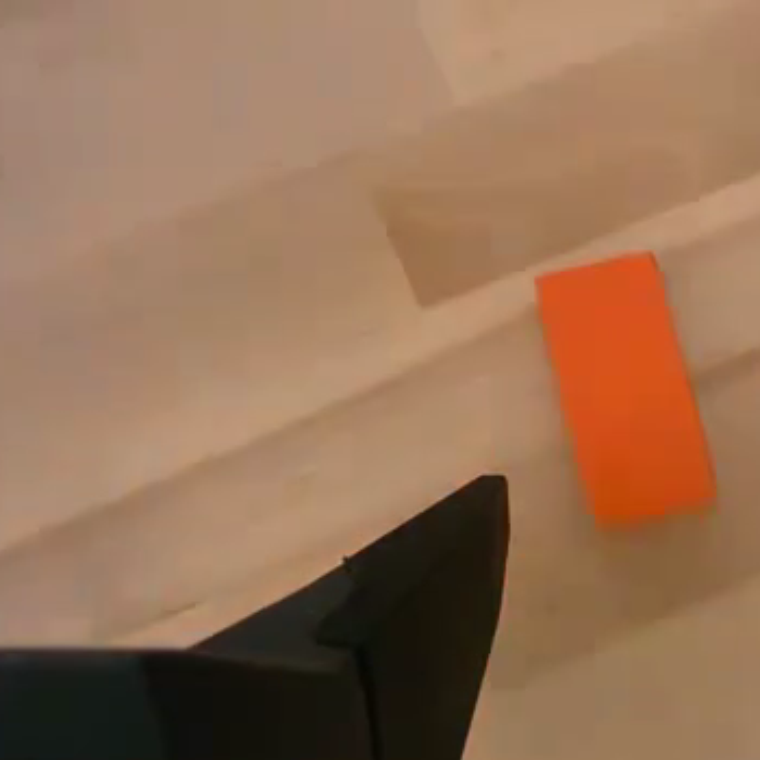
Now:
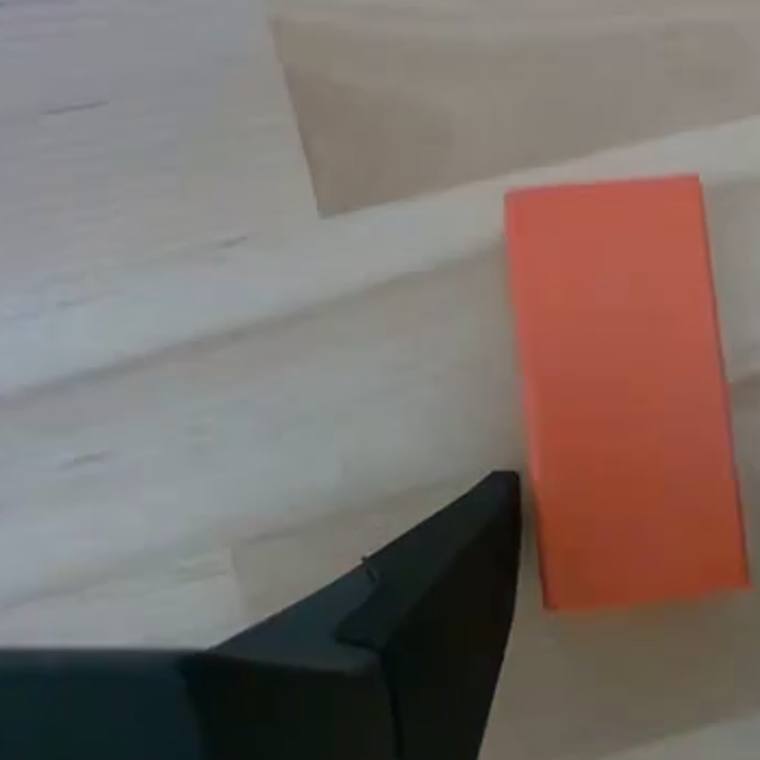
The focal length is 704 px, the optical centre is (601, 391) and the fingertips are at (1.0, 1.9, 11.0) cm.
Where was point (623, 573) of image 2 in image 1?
[637, 503]
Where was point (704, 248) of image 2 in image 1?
[662, 297]
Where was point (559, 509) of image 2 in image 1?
[591, 475]
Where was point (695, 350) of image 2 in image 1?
[666, 365]
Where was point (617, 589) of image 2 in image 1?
[635, 514]
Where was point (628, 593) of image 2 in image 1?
[642, 515]
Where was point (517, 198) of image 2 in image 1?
[542, 280]
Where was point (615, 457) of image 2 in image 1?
[623, 433]
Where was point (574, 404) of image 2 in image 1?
[594, 405]
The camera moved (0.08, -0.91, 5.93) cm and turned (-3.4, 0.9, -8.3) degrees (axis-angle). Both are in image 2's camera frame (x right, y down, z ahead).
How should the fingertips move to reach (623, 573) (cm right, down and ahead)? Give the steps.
Match in image 1: (637, 503)
Lens distortion: small
With the camera's turn undone = (637, 503) rotated by (3.4, -0.9, 8.3) degrees = (612, 464)
Parallax in y = 464 - 573 = -109 px
Pixels from centre = 464 - 391 = 73 px
Depth = (focal length * move down - pixels from centre * move ahead) / parallax = (704 * (-0.91) - 73 * 5.93) / (-109) = (-640.64 - 432.89) / (-109) = -1073.53 / (-109) = 9.8 cm
Right of the camera = (x - centre x) * depth / focal length = (623 - 601) * 9.8 / 704 = 0.3 cm
Down from the camera = (y - centre y) * depth / focal length = (573 - 391) * 9.8 / 704 = 2.5 cm
Offset = (right, down, depth) - fingertips = (0.3, 2.5, 9.8) - (1.0, 1.9, 11.0) = (-0.7, 0.6, -1.2) cm
Would closing now pinch that exact spot? yes
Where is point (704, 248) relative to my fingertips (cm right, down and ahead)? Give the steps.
Match in image 1: (662, 297)
Lens distortion: small
With the camera's turn undone = (662, 297) rotated by (3.4, -0.9, 8.3) degrees = (667, 264)
Parallax in x = 667 - 704 = -37 px
Pixels from centre = 667 - 601 = 66 px
Depth = (focal length * move right - pixels from centre * move ahead) / parallax = (704 * 0.08 - 66 * 5.93) / (-37) = (56.32 - 391.38) / (-37) = -335.06 / (-37) = 9.1 cm
Right of the camera = (x - centre x) * depth / focal length = (704 - 601) * 9.1 / 704 = 1.3 cm
Down from the camera = (y - centre y) * depth / focal length = (248 - 391) * 9.1 / 704 = -1.8 cm
Offset = (right, down, depth) - fingertips = (1.3, -1.8, 9.1) - (1.0, 1.9, 11.0) = (0.3, -3.7, -1.9) cm
Would closing now pinch that exact spot? no
